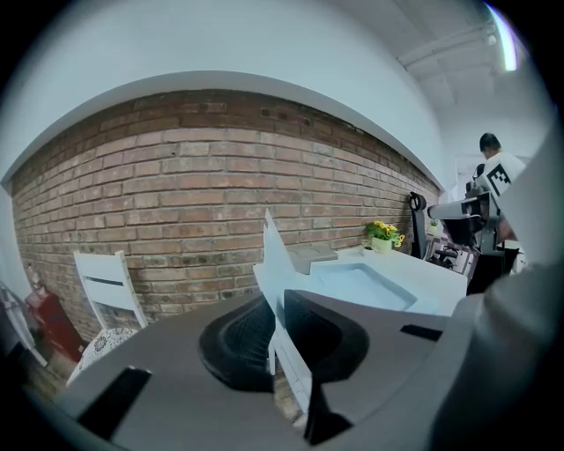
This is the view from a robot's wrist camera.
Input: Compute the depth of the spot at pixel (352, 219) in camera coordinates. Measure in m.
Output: around 0.678 m
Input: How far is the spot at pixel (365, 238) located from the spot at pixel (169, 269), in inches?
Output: around 40.4 in
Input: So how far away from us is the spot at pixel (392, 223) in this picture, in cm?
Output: around 86.1 cm
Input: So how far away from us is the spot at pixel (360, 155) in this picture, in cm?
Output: around 63.2 cm
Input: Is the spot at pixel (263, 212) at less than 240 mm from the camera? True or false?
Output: false
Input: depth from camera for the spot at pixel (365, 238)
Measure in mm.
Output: around 749 mm
